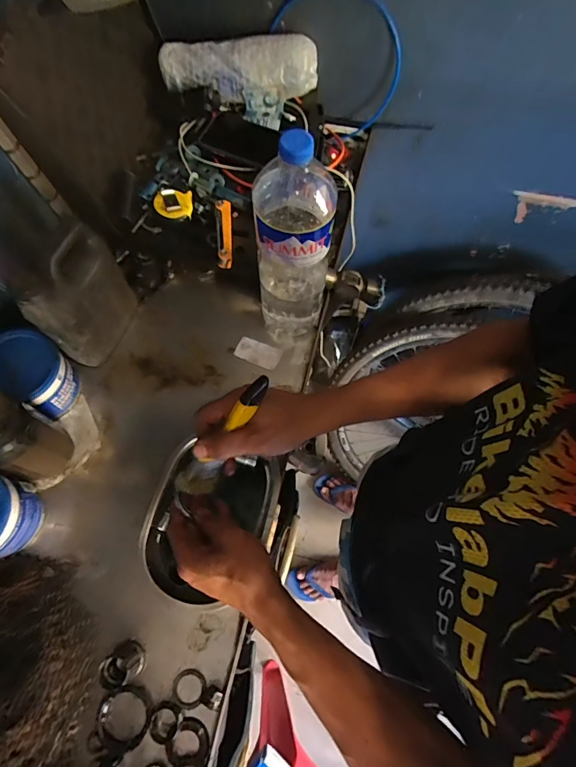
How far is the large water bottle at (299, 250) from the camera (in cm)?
50.8
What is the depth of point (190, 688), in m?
0.474
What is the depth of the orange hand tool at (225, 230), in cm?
61.7
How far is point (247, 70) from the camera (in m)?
0.633
